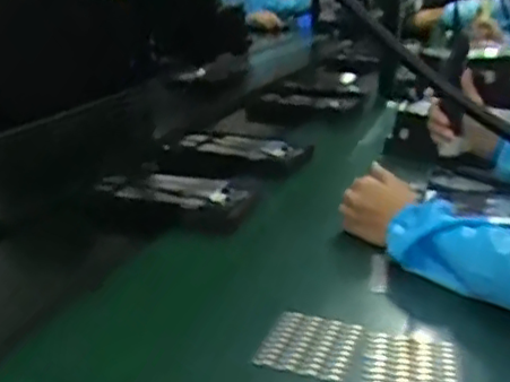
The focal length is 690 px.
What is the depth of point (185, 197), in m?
0.98
